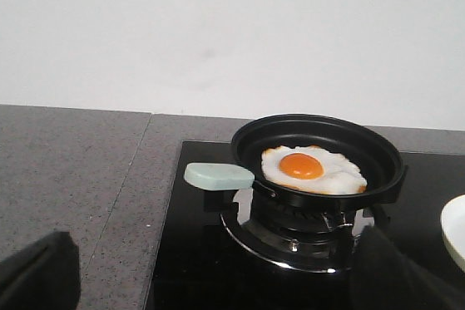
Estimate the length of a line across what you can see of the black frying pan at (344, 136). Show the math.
True size ≈ 16.2 cm
Edge pixels: (231, 146), (401, 181)
Apparent size = √((401 - 231)² + (181 - 146)²) = 174 px
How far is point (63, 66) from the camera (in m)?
0.64
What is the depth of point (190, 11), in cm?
59.2
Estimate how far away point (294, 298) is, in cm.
34.9
